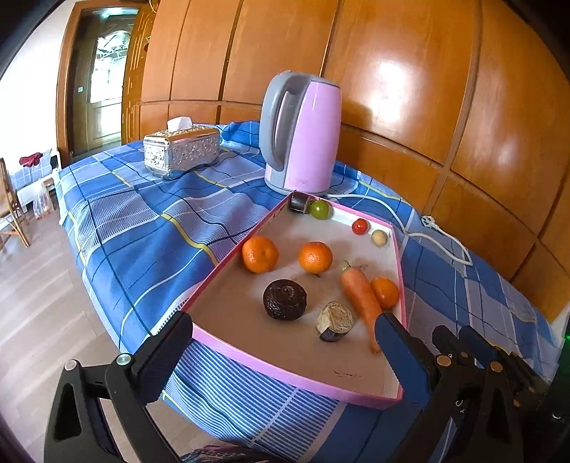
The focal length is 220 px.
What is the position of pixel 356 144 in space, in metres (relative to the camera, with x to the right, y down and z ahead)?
(0.196, -0.277, 0.514)

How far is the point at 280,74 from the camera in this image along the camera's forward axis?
0.270 meters

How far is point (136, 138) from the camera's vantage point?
1.054m

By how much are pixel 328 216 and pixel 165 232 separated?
265mm

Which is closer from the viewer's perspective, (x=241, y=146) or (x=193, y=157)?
(x=193, y=157)

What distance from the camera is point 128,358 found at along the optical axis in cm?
6.1

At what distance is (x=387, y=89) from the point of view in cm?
39.5

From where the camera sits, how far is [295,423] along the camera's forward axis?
12.7 centimetres

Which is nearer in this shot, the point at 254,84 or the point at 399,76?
the point at 399,76

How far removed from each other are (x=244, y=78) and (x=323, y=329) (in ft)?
2.522

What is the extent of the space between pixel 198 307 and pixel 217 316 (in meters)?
0.020

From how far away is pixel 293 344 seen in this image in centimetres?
18.1

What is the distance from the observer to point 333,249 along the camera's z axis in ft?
1.006

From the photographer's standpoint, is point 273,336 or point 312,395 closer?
point 312,395

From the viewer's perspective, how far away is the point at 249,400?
13.7 centimetres

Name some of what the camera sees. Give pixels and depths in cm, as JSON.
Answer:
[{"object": "silver tissue box", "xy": [182, 151], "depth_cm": 41.1}, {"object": "red tomato", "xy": [360, 226], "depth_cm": 34.0}, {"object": "pink-rimmed tray", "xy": [249, 356], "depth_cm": 13.4}, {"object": "pale small fruit", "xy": [378, 238], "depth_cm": 32.8}, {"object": "carrot", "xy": [360, 299], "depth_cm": 21.1}, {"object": "dark wrinkled round fruit", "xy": [285, 298], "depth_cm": 19.2}]

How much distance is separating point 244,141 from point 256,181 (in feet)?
0.985

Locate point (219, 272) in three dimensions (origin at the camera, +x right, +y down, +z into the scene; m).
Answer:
(-0.061, 0.024, 0.204)
